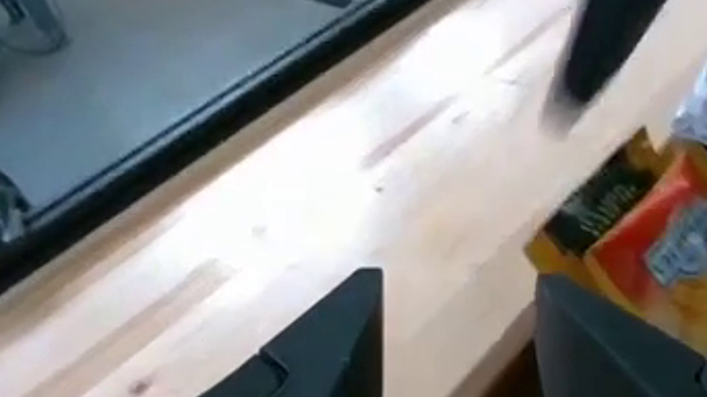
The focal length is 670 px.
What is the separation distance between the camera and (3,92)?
2.641m

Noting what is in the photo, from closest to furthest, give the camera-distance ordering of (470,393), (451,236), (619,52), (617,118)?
1. (619,52)
2. (470,393)
3. (451,236)
4. (617,118)

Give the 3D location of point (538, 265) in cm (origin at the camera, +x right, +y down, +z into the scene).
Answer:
(5.2, 1.9, 18.5)

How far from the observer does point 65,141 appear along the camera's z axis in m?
2.241

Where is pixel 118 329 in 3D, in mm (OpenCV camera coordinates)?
(-101, 57, 302)

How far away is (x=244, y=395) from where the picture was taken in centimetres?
6.6

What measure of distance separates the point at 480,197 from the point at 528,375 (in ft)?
0.430

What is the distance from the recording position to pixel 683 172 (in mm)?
196

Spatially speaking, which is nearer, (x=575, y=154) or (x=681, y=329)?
(x=681, y=329)

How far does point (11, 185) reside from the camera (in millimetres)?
372

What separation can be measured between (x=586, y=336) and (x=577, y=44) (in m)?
0.066

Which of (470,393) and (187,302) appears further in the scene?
(187,302)

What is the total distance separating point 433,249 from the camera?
0.287m

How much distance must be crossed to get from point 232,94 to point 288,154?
58mm

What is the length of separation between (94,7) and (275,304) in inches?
123.85

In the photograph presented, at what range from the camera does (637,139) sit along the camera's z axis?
0.207 meters

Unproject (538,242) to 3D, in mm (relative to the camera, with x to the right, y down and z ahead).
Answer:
(53, 13, 189)

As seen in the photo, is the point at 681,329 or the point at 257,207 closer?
the point at 681,329

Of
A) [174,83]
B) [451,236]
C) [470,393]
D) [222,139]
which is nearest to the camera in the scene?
[470,393]

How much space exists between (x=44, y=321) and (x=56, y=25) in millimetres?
2938

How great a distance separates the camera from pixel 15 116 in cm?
245.5

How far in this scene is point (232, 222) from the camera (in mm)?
337

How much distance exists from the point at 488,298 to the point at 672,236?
8.7 cm
